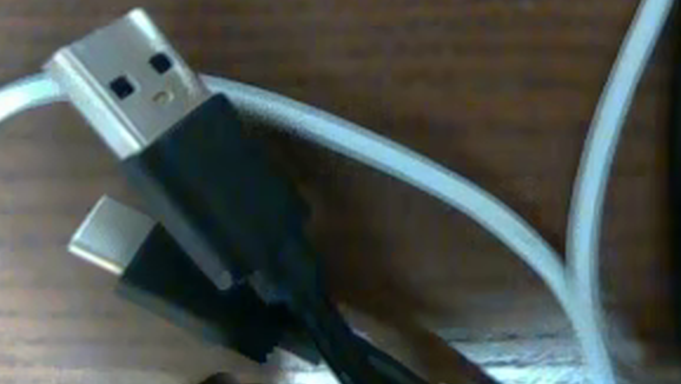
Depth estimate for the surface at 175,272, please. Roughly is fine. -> 10 centimetres
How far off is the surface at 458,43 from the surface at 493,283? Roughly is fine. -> 3 centimetres
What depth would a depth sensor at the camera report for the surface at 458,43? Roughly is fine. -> 9 centimetres
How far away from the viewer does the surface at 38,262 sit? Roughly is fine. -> 11 centimetres
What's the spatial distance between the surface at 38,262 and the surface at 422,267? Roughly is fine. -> 5 centimetres
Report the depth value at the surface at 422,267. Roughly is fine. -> 10 centimetres
